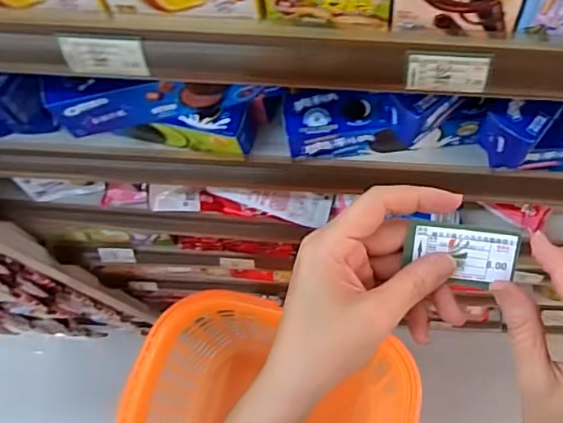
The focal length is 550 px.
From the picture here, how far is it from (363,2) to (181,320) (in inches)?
23.18

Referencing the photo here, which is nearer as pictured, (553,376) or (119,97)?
(553,376)

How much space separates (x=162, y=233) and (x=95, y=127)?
14.31 inches

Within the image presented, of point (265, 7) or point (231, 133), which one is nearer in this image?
point (265, 7)

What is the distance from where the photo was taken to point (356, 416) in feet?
3.124

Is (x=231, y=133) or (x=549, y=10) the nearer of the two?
(x=549, y=10)

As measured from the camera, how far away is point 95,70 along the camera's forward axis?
458 mm

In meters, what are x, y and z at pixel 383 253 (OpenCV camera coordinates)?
(0.061, 0.025, 0.315)

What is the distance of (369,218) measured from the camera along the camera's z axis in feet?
0.957

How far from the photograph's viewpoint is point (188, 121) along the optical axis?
572mm

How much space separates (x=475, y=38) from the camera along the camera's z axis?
39.9 centimetres

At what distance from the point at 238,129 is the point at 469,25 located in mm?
256

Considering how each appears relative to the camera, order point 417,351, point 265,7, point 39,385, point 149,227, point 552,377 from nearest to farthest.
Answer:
point 552,377
point 265,7
point 149,227
point 417,351
point 39,385

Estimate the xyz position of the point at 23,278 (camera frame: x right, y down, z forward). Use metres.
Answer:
(-0.375, 0.105, 0.869)

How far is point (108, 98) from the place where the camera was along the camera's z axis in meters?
0.535

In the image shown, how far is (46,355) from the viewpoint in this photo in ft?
5.846

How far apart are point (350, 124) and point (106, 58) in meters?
0.223

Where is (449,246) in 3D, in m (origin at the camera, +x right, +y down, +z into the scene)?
(0.098, 0.020, 0.306)

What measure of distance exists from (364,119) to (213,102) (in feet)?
0.484

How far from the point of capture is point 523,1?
363 millimetres

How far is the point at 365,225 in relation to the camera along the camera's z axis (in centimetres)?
29.1

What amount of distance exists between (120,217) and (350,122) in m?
0.451

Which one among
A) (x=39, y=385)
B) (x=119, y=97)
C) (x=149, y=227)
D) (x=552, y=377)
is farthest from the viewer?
(x=39, y=385)
